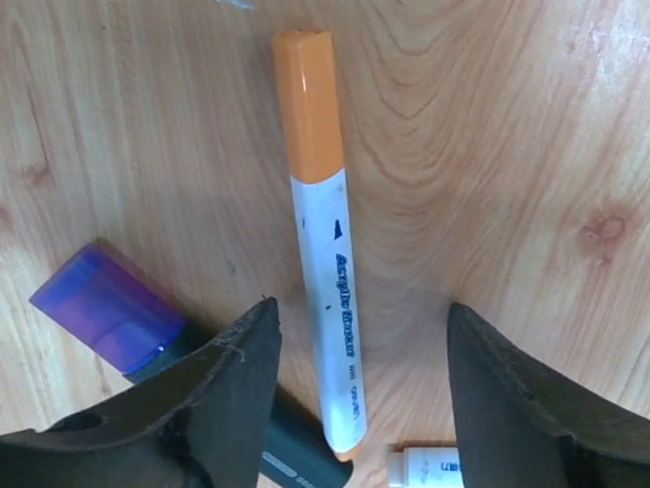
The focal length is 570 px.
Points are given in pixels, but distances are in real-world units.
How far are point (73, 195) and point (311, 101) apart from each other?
0.073 m

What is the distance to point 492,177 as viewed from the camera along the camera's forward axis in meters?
0.127

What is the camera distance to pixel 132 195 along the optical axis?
0.148 m

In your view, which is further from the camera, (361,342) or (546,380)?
(361,342)

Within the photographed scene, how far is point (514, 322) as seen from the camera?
146 millimetres

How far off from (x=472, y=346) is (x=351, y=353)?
49 mm

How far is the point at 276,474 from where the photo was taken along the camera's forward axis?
0.575ft

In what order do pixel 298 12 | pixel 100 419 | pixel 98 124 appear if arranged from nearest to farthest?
pixel 100 419, pixel 298 12, pixel 98 124

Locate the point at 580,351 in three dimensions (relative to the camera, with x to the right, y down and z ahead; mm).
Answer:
(69, 29, 147)

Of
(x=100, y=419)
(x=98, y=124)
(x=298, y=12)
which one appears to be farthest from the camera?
(x=98, y=124)

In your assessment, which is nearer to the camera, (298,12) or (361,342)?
(298,12)

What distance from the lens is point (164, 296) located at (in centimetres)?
16.4

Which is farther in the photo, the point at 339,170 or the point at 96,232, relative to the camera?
the point at 96,232

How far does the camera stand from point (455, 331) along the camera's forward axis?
12.8 cm

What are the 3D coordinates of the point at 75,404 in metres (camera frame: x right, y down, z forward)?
(-0.084, 0.054, 0.197)

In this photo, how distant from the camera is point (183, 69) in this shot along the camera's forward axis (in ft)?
0.421

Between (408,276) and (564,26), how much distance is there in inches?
2.69

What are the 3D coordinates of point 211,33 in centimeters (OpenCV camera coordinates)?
(-2.4, -4.5, 12.3)

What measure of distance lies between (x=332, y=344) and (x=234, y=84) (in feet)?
0.226

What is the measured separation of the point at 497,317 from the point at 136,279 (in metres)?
0.097

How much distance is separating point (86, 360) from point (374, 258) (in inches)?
4.01

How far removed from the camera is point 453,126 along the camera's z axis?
0.123 m

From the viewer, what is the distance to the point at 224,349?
0.105 metres
